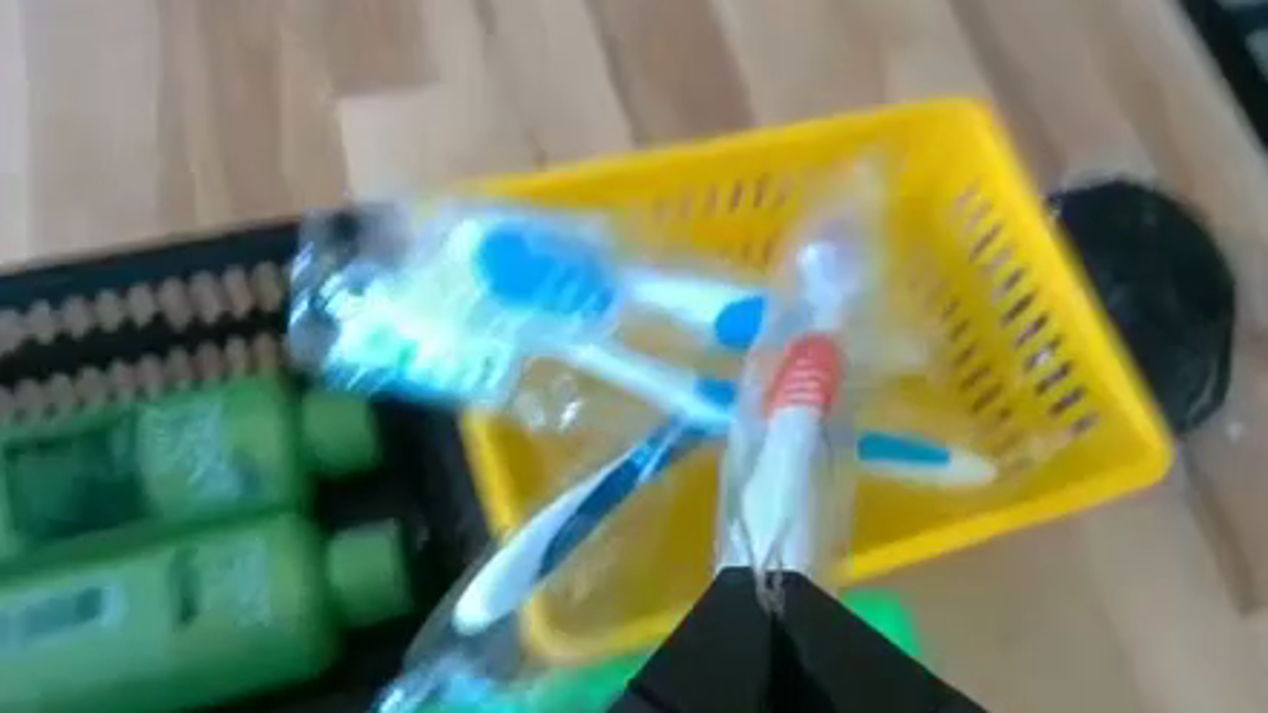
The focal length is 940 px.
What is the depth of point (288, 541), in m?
0.214
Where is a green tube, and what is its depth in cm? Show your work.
Pixel: (104, 475)
Opposite edges: (130, 402), (160, 531)
Size in the image = sqrt((160 - 130)^2 + (531 - 402)^2) = 132 px
Real size: about 3.2 cm
Distance = focal length * real size / size in the image = 940 * 3.2 / 132 = 22.8 cm
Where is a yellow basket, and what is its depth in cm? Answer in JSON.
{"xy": [1030, 383], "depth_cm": 24.6}
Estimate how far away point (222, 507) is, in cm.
21.6
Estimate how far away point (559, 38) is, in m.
0.315
